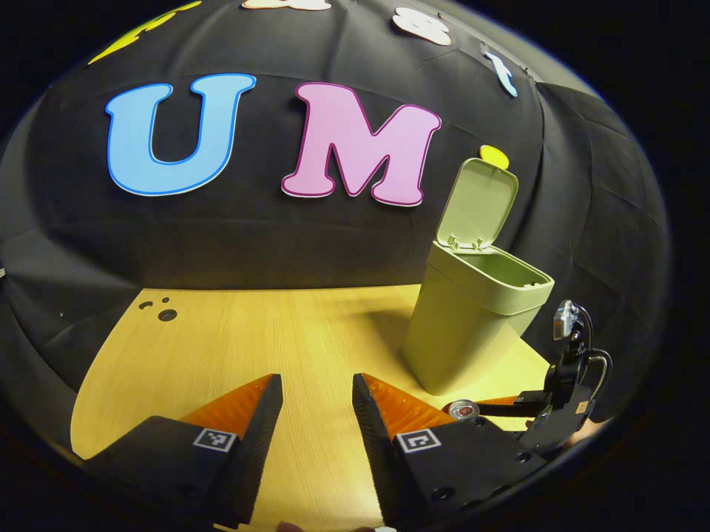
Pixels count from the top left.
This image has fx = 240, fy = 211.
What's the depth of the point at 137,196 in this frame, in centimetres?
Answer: ~31.8 centimetres
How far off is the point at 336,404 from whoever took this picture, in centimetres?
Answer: ~33.7 centimetres
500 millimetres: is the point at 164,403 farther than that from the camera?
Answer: no
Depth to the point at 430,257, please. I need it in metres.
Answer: ~0.413 metres
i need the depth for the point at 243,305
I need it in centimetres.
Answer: ~54.9 centimetres
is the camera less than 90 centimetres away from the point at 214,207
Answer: yes
